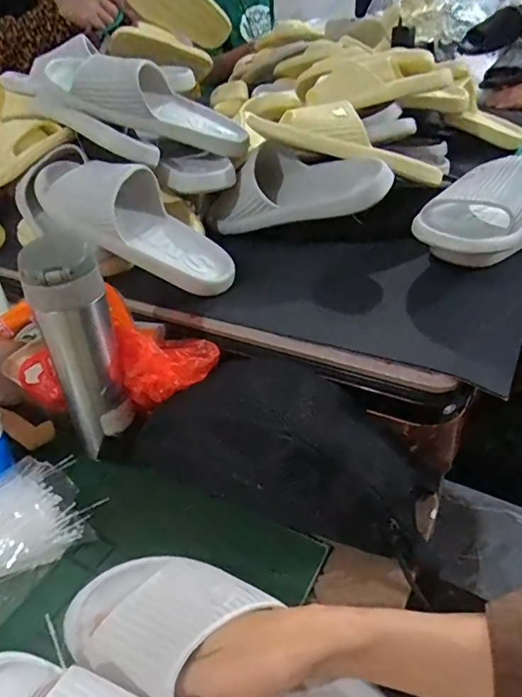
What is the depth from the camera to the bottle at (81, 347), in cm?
48.5
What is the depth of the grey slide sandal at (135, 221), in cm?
59.6
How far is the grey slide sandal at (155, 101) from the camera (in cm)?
65.7
